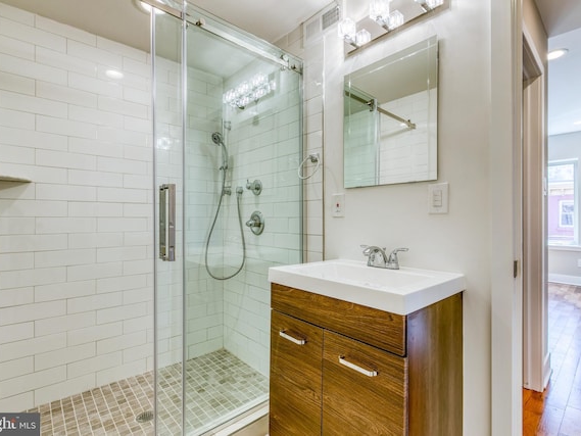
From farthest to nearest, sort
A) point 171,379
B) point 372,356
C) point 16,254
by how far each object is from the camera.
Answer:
1. point 16,254
2. point 171,379
3. point 372,356

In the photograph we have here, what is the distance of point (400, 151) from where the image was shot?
1.47 meters

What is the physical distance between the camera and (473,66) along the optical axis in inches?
49.0

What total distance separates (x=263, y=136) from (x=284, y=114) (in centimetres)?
20

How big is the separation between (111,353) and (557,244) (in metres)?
6.42

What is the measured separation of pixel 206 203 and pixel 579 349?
3.23m

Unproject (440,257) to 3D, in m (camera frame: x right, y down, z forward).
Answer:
(0.67, 0.18, 1.32)

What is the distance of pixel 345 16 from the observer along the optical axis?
1.75 metres

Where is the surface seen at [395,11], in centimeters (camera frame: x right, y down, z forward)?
(52, -102, 146)

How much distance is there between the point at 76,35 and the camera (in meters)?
2.07

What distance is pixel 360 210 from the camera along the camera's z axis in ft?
5.42

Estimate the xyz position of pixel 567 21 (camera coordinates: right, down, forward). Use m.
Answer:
(1.77, -1.25, 1.87)

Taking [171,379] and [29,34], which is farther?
[29,34]

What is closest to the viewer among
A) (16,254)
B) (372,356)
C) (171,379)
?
(372,356)

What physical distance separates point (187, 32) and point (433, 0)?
1.20 meters

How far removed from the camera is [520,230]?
119 cm

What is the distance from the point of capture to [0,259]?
1.82 meters

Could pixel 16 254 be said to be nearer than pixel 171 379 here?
No

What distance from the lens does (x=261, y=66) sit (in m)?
1.94

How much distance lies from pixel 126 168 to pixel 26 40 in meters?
0.93

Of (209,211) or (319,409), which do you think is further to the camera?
(209,211)

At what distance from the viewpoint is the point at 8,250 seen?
1.85 m

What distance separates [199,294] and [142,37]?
6.16 ft
